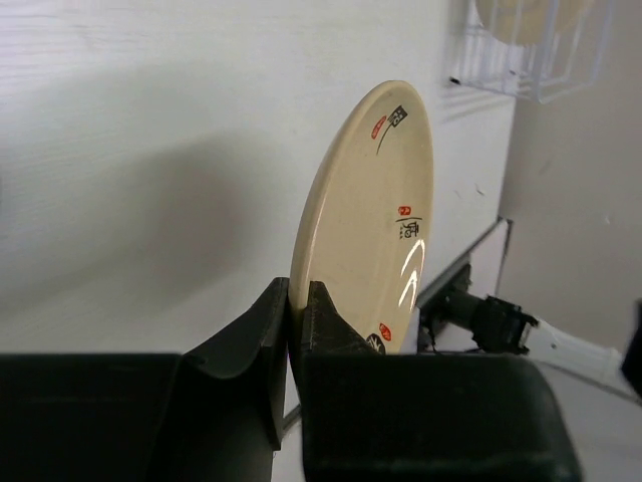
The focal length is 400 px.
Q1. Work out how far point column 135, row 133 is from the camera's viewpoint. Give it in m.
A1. Roughly 0.233 m

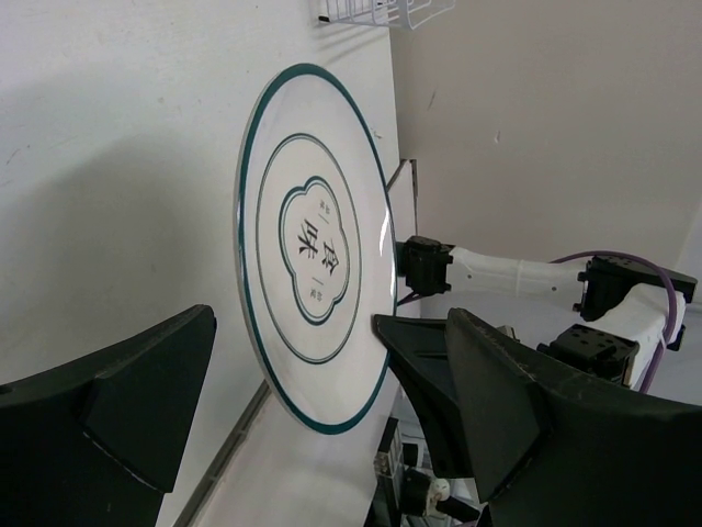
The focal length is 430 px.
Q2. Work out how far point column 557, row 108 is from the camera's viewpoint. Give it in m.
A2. Roughly 0.784 m

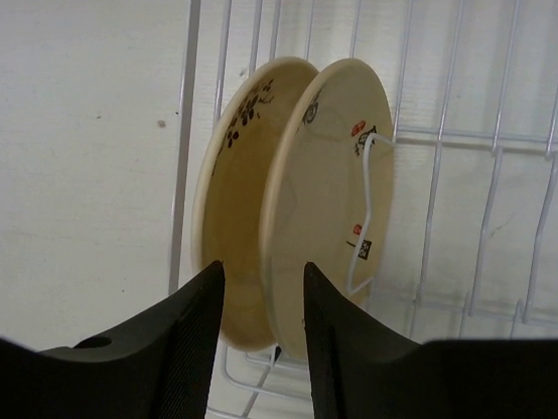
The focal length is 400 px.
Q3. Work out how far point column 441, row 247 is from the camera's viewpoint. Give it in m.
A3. Roughly 0.269 m

